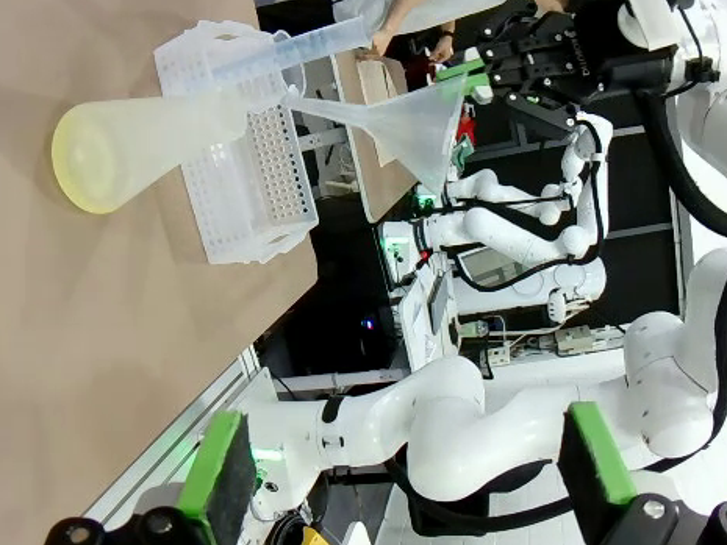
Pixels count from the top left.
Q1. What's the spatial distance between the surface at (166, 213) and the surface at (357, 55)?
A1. Approximately 152.6cm.

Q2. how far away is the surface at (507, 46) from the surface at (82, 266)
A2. Approximately 40.4cm.

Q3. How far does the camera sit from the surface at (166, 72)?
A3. Approximately 60.3cm.

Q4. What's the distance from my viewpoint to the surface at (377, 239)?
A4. Approximately 188.9cm.

